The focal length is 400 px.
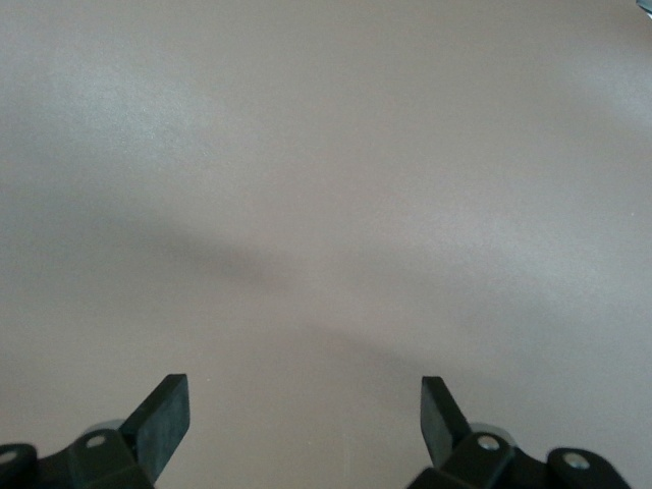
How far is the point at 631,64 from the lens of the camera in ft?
0.958

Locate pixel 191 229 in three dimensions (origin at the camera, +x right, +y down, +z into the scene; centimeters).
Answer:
(-10.3, -1.4, 29.5)

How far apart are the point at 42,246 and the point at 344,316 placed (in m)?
0.234

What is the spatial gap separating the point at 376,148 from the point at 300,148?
0.056 meters

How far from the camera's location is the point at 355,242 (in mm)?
301

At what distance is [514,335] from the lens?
12.38 inches

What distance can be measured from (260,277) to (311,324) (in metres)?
0.054

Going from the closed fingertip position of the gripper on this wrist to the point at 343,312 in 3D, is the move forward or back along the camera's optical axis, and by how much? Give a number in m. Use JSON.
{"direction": "forward", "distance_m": 0.143}

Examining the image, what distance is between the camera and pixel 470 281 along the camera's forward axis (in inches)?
12.11

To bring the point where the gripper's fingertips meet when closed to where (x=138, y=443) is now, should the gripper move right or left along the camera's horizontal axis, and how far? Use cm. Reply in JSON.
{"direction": "left", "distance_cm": 4.5}

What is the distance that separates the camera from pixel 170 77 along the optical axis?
281 mm

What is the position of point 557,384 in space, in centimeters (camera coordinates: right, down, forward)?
(18.7, 11.1, 32.1)

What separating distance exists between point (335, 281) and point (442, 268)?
83 millimetres

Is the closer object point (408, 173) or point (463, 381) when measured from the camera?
point (408, 173)

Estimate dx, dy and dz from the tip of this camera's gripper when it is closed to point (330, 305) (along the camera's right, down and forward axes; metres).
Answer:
(0.011, -0.019, 0.142)

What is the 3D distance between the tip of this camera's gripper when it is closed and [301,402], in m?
0.163

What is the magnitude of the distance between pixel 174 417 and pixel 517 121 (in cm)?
29.4

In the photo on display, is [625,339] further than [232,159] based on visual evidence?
Yes

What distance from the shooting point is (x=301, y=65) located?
11.15 inches

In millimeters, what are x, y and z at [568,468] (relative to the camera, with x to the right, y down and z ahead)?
(57, 52, 93)

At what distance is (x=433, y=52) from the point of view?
0.937ft

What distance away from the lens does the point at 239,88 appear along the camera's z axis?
0.284 m

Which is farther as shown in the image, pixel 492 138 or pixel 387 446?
pixel 387 446

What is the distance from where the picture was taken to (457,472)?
89mm

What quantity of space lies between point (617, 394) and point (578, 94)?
9.64 inches
